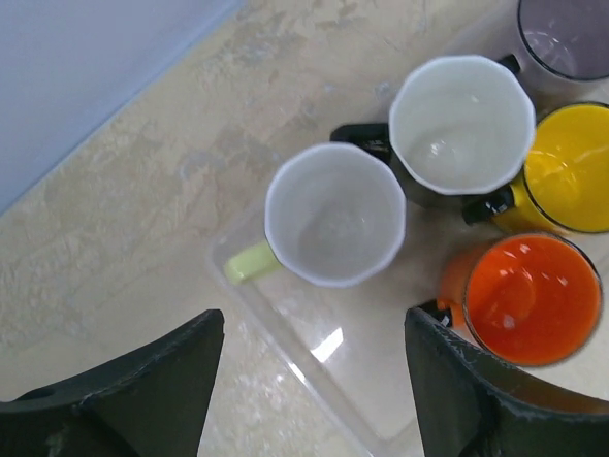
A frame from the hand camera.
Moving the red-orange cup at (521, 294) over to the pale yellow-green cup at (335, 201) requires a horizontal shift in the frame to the left.
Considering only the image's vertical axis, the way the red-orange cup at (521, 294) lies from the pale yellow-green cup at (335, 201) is down.
